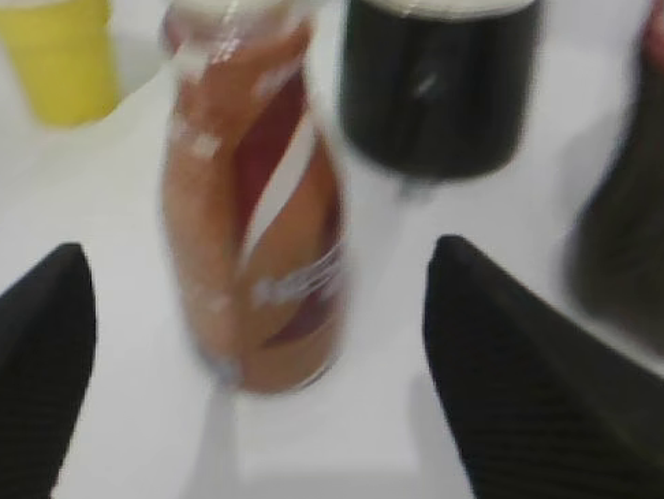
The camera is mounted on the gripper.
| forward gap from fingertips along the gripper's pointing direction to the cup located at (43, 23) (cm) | 24 |
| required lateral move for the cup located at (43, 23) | left |
